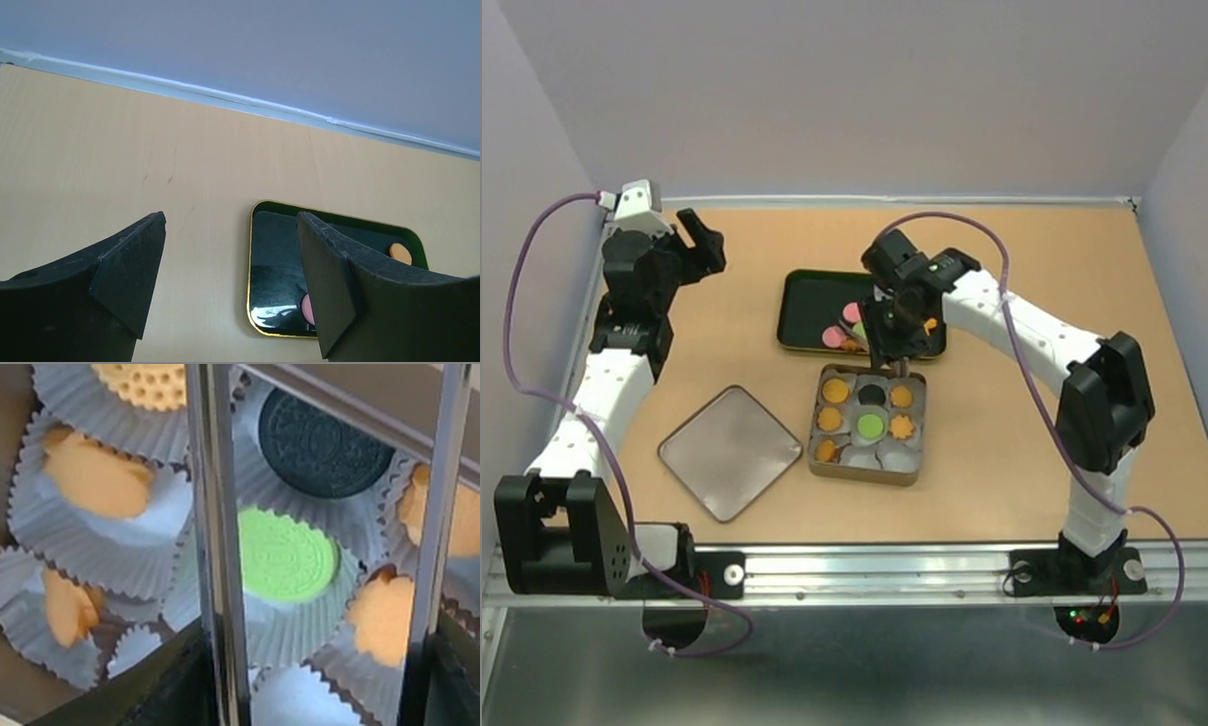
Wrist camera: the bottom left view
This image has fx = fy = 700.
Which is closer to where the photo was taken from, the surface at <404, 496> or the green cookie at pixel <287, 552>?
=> The surface at <404, 496>.
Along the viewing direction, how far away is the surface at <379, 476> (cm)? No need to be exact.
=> Approx. 23 cm.
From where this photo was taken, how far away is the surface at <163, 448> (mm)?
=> Approx. 239 mm.
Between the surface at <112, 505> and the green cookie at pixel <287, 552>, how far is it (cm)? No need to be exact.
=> Approx. 7 cm.
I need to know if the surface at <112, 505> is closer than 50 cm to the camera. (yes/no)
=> Yes.
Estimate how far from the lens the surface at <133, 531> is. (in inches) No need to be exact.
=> Approx. 11 in.
